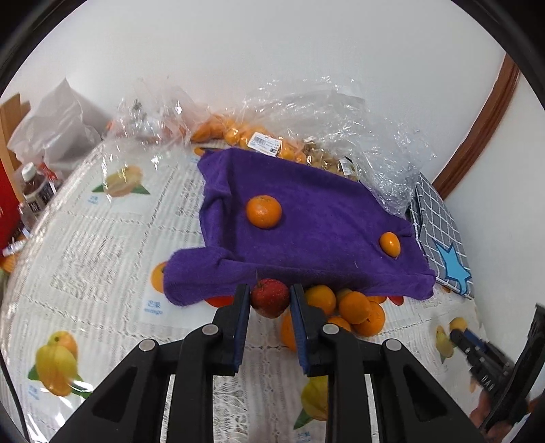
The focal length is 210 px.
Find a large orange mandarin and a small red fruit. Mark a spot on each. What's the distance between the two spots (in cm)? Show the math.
Large orange mandarin: pixel (264, 210), depth ~ 23.4 cm
Small red fruit: pixel (269, 297), depth ~ 10.9 cm
Gap in the image plane ~ 6.3 cm
Depth gap = 23.4 - 10.9 = 12.5 cm
Total distance = sqrt(gap in the image plane**2 + depth gap**2) = sqrt(6.3**2 + 12.5**2) = 14.0 cm
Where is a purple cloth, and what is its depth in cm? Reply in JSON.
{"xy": [324, 240], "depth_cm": 27.4}
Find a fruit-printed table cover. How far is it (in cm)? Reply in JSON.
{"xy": [123, 246], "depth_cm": 17.8}
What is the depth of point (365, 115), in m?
0.36
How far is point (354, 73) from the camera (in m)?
0.34
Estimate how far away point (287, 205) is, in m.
0.30
